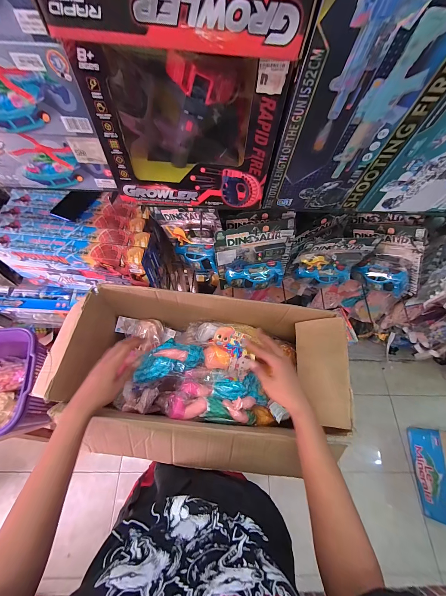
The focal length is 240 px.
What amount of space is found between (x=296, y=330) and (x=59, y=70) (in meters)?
0.66

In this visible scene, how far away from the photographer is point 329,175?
387 millimetres

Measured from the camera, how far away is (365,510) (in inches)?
50.00

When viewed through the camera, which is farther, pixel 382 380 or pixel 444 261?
pixel 382 380

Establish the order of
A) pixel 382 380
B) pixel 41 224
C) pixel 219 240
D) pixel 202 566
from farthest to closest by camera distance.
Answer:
pixel 382 380 → pixel 41 224 → pixel 219 240 → pixel 202 566

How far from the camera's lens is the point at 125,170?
0.39 m

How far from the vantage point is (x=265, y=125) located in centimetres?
32.2

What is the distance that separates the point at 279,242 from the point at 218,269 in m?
0.17

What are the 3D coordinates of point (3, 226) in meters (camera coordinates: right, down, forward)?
(-0.582, -0.189, 0.642)

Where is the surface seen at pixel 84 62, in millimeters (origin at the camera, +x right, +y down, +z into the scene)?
(-153, -261, 269)

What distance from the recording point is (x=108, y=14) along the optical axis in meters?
0.23

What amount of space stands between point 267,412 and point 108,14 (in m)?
0.76

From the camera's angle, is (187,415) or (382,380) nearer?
(187,415)

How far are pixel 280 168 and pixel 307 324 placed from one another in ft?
1.31

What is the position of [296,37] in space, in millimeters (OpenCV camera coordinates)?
(72, -254, 237)

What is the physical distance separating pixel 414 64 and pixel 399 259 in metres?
0.49

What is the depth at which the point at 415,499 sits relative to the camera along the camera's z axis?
1.22 m

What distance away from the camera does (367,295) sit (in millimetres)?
1063

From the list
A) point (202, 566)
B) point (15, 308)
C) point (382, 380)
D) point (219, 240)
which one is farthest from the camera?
point (382, 380)

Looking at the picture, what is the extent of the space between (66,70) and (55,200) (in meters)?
0.51

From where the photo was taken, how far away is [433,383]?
4.810 ft

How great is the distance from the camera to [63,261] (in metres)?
0.64

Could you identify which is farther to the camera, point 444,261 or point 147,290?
point 444,261
